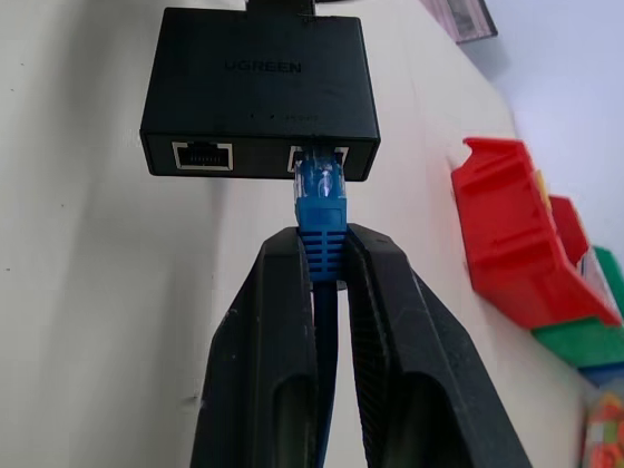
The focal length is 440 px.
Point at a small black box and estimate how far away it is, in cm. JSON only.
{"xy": [250, 88], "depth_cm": 11.6}
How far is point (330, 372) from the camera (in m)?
0.092
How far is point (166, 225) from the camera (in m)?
0.179
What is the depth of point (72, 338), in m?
0.137
